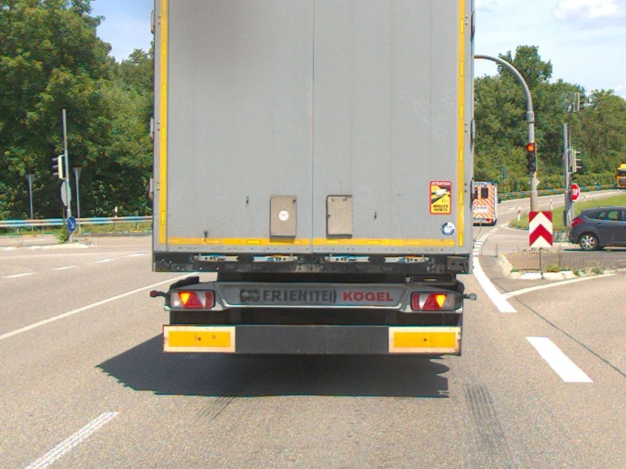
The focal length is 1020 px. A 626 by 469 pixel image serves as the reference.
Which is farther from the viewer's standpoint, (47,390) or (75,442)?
(47,390)

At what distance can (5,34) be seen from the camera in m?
57.1

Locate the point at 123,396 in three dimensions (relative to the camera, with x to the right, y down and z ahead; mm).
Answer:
(-1515, 1237, 8354)

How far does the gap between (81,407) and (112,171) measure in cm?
5493

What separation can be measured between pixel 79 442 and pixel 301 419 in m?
1.55

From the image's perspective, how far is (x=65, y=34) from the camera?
188 ft

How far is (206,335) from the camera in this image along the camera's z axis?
8.23 meters

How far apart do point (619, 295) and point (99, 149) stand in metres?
46.1

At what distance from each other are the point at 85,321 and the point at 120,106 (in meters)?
50.2

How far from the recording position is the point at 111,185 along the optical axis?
200 ft

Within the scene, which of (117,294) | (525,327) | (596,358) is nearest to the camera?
(596,358)

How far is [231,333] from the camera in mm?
8228

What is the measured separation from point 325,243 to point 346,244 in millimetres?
167

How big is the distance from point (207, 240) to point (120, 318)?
679 cm

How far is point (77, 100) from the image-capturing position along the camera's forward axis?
56.7m

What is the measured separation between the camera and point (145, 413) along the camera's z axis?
7708 millimetres

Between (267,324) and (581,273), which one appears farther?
(581,273)

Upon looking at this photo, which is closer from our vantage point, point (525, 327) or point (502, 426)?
point (502, 426)

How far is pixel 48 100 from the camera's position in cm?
5580

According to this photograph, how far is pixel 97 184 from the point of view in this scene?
2388 inches

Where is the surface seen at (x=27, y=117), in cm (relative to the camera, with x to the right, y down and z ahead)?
(-1551, -610, 5678)

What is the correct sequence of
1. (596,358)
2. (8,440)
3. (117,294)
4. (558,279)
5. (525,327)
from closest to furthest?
1. (8,440)
2. (596,358)
3. (525,327)
4. (117,294)
5. (558,279)

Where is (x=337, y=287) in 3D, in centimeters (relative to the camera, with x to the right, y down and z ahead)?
(31, 61, 1232)
